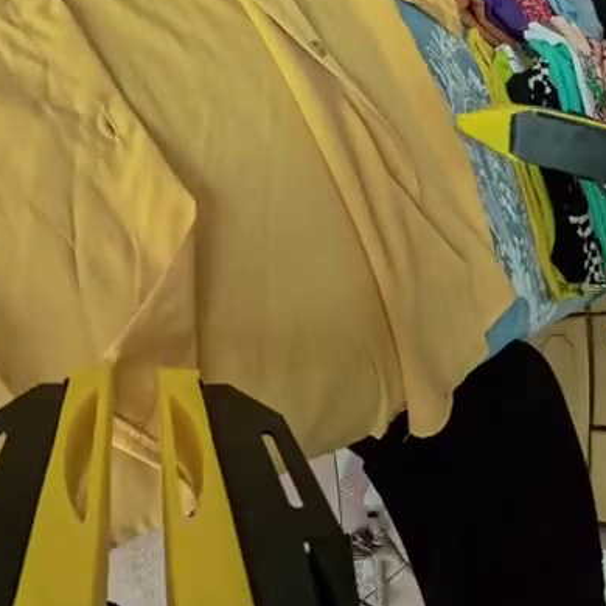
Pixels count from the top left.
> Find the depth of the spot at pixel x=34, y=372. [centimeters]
Its depth is about 14.9 centimeters.
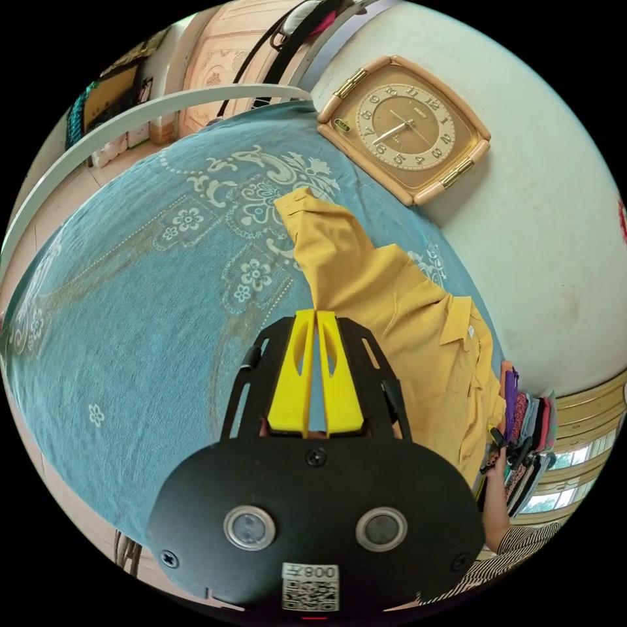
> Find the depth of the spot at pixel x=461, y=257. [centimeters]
Its depth is about 54.9 centimeters.
